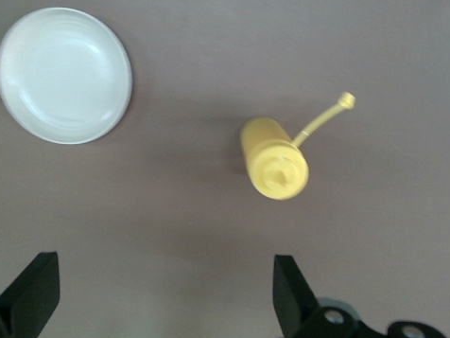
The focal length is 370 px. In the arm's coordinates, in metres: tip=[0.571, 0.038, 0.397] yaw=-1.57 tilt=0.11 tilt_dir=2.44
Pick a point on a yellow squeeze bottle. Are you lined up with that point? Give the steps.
Yellow squeeze bottle: at (276, 164)
Going straight down, the gripper lands at: (202, 117)
Offset right in the picture ~ 0.087 m
Offset up in the picture ~ -0.024 m
Picture right, in the arm's axes = (cos(yaw), sin(yaw)) = (cos(-1.57), sin(-1.57)) = (0.001, -1.000)
Picture up, in the arm's axes = (-sin(yaw), cos(yaw)) = (1.000, 0.001)
Move = offset right * picture right + offset up * picture up = 0.087 * (0.001, -1.000) + (-0.024) * (1.000, 0.001) = (-0.024, -0.087) m
New position = tip + move = (0.571, 0.038) + (-0.024, -0.087) = (0.547, -0.049) m
Distance to move = sqrt((-0.024)**2 + (-0.087)**2) = 0.090 m
Lined up (within 0.02 m)? 0.090 >= 0.02, so no
